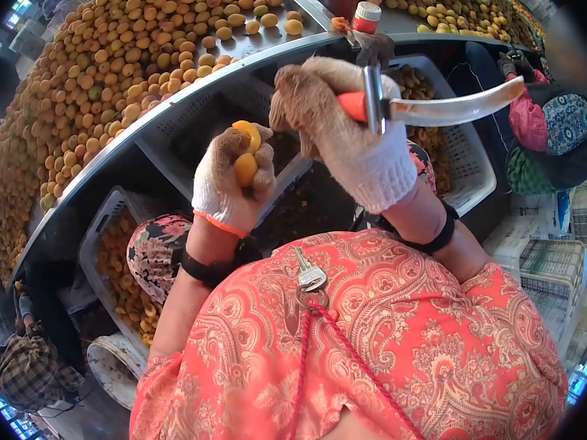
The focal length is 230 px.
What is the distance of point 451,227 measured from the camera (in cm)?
18.4

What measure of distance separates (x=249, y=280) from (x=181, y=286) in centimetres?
9.6

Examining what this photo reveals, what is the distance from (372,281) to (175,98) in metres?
0.44

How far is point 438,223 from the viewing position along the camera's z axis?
0.17m

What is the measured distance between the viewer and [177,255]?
240 millimetres

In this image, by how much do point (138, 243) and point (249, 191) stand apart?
232 mm

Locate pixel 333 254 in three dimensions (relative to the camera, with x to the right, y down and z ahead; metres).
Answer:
(0.039, 0.033, 0.211)

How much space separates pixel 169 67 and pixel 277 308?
22.74 inches

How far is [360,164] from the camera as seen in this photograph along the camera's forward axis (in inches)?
5.01

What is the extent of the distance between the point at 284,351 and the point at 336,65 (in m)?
0.20

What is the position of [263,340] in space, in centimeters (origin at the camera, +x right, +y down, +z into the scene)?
(-2.2, 9.3, 15.5)

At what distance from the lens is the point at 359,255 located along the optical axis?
19.7 cm

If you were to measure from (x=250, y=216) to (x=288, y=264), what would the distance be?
77 millimetres

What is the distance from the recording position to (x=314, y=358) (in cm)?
14.6

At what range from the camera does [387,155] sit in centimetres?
12.5

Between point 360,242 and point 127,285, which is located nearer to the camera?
point 360,242

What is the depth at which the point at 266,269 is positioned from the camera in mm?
222

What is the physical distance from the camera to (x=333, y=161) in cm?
13.1

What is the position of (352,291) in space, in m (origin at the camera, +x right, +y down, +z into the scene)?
(0.049, 0.059, 0.175)

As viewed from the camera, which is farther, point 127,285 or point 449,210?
point 127,285
